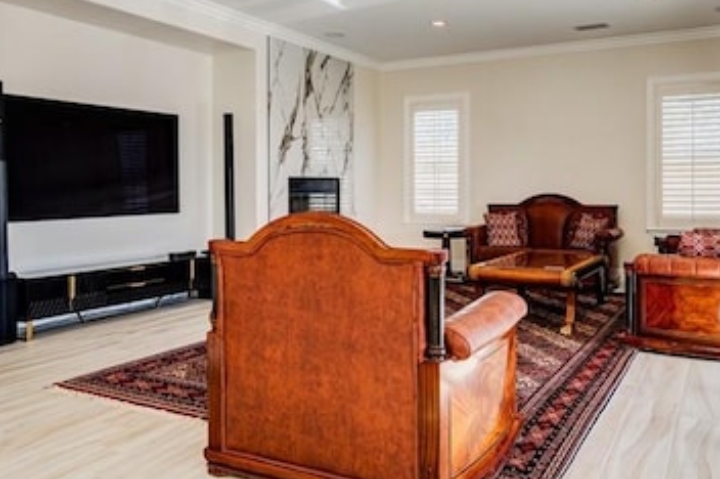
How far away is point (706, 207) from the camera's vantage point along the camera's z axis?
21.2ft

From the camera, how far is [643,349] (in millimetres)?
4298

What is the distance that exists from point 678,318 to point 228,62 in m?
5.04

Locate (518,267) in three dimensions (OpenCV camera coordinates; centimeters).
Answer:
(132, 22, 514)

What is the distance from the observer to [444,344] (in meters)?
2.17

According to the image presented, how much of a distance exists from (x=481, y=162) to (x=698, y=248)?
3.74 meters

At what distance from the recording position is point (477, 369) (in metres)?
2.39

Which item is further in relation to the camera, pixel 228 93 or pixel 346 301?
pixel 228 93

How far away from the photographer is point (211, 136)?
6.98 m

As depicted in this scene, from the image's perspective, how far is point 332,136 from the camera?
25.4 ft

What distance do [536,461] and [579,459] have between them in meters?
0.19

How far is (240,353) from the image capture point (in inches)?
103

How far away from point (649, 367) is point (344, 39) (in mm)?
4946

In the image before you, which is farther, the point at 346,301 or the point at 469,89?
the point at 469,89

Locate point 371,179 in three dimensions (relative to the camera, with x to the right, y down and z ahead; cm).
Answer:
(18, -83, 856)

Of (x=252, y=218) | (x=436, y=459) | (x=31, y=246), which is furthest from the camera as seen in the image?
(x=252, y=218)

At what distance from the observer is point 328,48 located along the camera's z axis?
24.6 feet

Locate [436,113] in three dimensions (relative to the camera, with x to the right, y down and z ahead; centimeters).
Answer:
(103, -167, 818)

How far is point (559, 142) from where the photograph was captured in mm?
7296

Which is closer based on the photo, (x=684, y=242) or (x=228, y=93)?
(x=684, y=242)

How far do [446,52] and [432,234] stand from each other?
230 centimetres

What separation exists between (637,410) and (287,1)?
453cm

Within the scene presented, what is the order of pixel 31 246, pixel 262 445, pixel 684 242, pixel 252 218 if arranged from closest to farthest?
pixel 262 445 < pixel 684 242 < pixel 31 246 < pixel 252 218
